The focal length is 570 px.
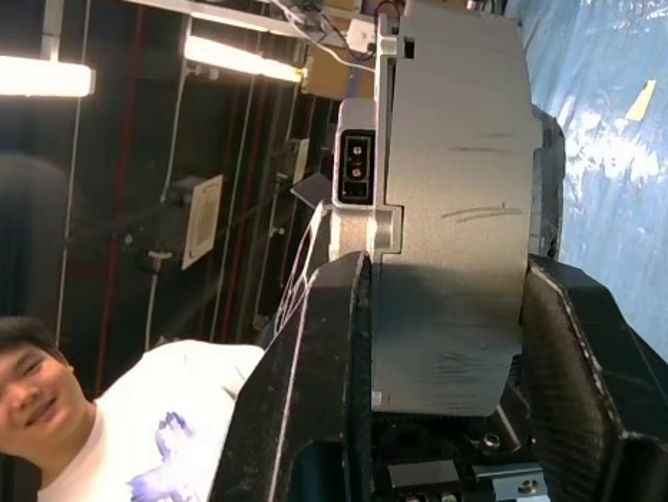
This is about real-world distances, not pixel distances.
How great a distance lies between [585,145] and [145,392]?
0.771 meters

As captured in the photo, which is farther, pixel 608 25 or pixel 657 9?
pixel 608 25

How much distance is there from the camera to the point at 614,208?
0.322 m

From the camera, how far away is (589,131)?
1.292ft

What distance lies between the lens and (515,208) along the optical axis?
90 millimetres

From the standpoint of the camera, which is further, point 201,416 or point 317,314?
point 201,416

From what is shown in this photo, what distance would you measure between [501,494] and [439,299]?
94mm

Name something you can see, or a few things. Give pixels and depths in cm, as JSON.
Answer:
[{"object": "housing", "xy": [457, 161], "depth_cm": 9.2}, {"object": "white T-shirt", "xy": [111, 488], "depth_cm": 85.7}]

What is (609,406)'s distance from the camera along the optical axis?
0.062 meters

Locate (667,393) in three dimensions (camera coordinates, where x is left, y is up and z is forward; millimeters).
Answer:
(-38, -16, 63)

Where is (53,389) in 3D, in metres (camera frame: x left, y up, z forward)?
(0.394, -0.195, 0.837)

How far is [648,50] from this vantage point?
0.320m

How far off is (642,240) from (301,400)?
0.884ft

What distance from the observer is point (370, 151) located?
0.109m

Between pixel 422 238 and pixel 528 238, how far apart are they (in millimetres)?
17

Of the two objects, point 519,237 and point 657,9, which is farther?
point 657,9

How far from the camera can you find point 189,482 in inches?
33.92

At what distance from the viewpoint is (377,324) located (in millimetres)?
99
